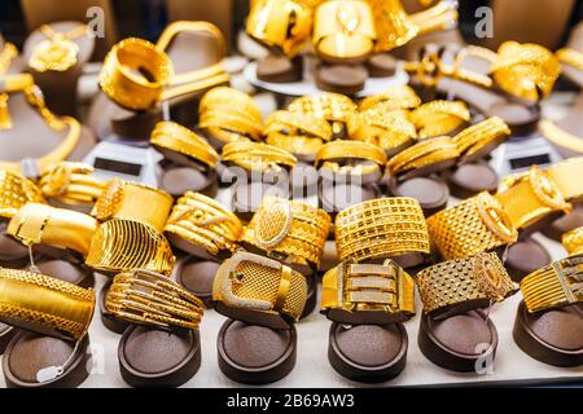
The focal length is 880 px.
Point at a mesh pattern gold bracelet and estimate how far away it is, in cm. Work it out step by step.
Location: (153, 300)
Endpoints: (109, 289), (201, 313)
Span in pixels = √((201 - 109)² + (313 - 289)²) = 95 px
Actual span ≈ 6.4 cm
Distance = focal length · actual span / span in pixels = 880 · 6.4 / 95 = 59.3 cm
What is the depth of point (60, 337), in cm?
61.1
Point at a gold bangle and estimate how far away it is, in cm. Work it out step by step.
Location: (464, 283)
Endpoints: (419, 291), (509, 277)
Span in pixels = √((509 - 419)² + (291 - 277)²) = 91 px
Actual span ≈ 6.3 cm
Distance = focal length · actual span / span in pixels = 880 · 6.3 / 91 = 60.9 cm
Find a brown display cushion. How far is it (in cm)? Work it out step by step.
Location: (158, 356)
Endpoints: (118, 357), (200, 355)
Span in pixels = √((200 - 118)² + (357 - 355)²) = 82 px
Actual span ≈ 5.6 cm
Distance = focal length · actual span / span in pixels = 880 · 5.6 / 82 = 60.1 cm
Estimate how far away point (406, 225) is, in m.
0.624
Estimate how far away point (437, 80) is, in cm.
87.5
